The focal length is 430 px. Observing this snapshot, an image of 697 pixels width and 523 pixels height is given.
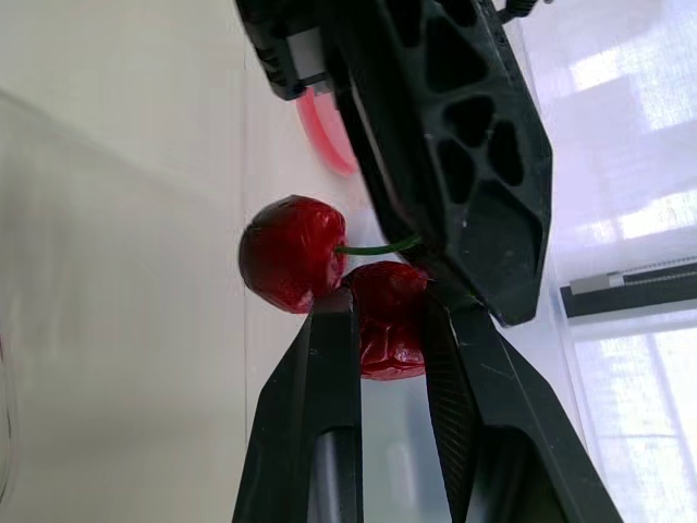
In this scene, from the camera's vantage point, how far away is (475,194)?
0.07 m

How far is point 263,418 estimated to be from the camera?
0.06 metres

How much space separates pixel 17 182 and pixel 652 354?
76.0 cm

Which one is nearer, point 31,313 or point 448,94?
point 448,94

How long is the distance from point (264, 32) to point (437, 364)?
0.278 ft

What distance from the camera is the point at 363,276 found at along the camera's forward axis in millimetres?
101

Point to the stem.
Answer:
(375, 250)

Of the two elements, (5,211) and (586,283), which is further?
(586,283)

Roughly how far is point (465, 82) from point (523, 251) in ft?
0.10

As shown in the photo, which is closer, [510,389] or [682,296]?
[510,389]

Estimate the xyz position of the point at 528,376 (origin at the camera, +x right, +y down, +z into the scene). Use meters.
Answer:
(0.027, 0.017, 0.064)

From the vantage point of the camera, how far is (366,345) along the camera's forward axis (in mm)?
95

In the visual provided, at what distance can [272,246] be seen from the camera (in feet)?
0.34

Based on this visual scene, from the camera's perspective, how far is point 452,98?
0.07 metres

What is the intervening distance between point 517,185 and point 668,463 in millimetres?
728

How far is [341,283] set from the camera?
0.341 ft

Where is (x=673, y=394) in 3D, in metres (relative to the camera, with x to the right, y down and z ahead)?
(0.462, 0.189, 0.603)

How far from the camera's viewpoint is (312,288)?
4.06 inches
